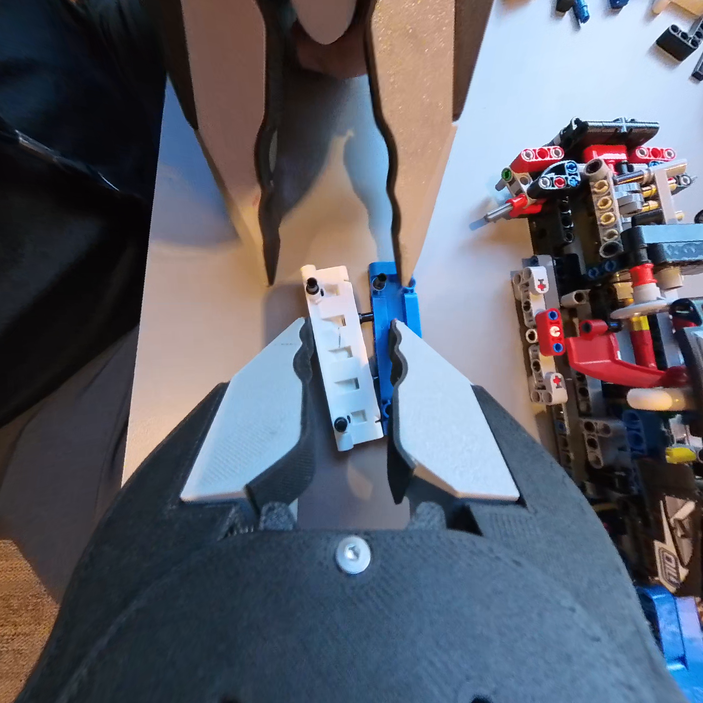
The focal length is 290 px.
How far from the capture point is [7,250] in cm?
13.3

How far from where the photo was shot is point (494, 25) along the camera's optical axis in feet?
0.614

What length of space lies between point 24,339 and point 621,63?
0.391 m

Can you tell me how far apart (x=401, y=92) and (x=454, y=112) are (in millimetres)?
19

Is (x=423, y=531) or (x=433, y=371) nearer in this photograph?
(x=423, y=531)

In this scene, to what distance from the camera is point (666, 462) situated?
0.334 ft

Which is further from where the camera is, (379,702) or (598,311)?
(598,311)

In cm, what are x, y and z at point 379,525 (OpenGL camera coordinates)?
(1.4, -8.6, -14.6)

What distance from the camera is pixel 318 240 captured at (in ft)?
0.525

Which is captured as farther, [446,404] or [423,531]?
[446,404]

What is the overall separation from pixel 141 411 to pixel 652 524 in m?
0.214

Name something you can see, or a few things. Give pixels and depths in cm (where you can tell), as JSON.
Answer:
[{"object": "blue beam", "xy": [382, 327]}, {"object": "white panel", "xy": [344, 361], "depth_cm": 14.6}]

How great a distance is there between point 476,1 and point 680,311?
0.120 m

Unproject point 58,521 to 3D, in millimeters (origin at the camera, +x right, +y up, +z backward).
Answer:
(-172, -99, -172)

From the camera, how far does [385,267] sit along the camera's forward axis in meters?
0.156

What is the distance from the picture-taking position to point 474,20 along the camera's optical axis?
3.45 inches

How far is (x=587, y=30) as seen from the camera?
0.636 ft

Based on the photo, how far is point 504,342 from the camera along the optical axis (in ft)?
0.538
